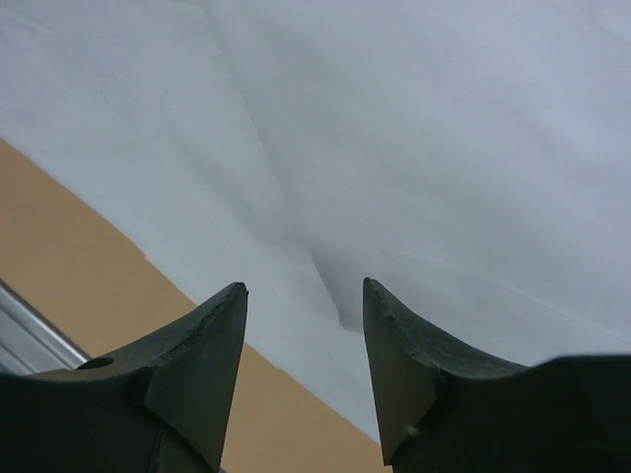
the spot at [489, 154] depth (from camera): 16.7 centimeters
nearer the camera, the spot at [61, 233] or the spot at [316, 105]: the spot at [316, 105]
larger camera distance the spot at [606, 219] or the spot at [491, 350]: the spot at [491, 350]
